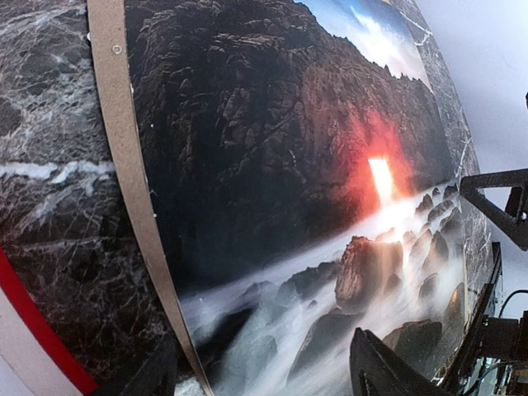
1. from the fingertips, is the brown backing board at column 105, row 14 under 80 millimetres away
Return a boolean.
false
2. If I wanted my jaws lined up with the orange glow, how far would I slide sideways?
right: 81 millimetres
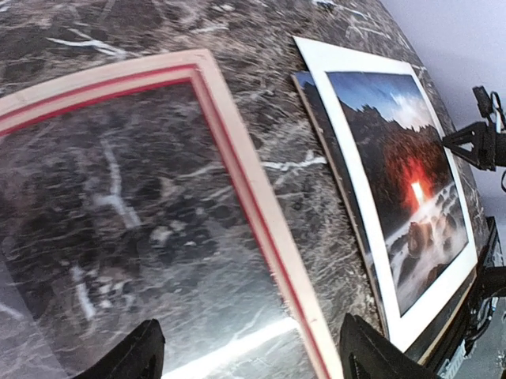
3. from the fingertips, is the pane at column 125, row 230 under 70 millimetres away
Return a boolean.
false
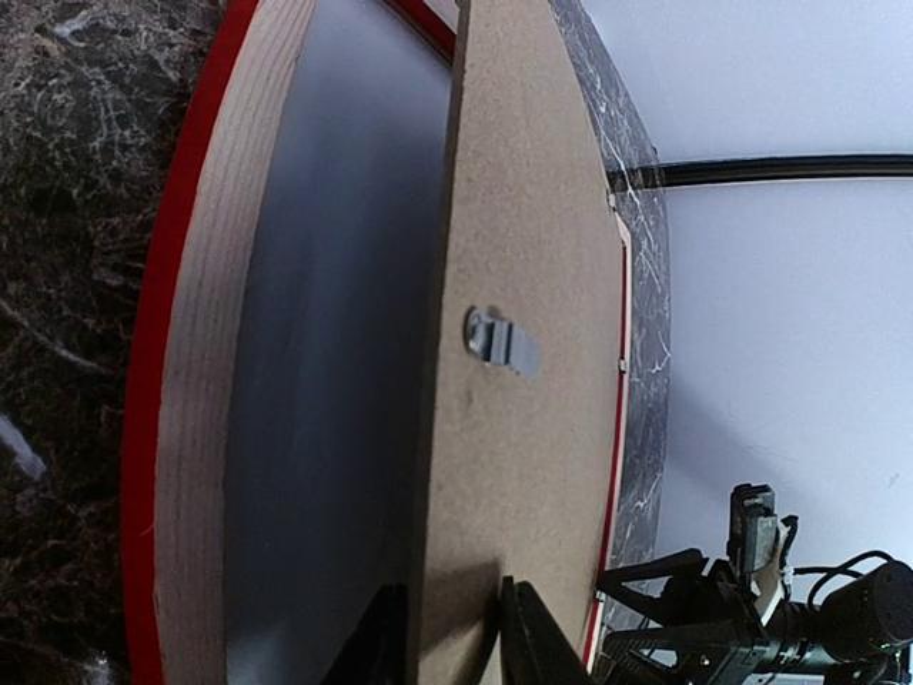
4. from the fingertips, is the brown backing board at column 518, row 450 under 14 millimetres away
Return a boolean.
false
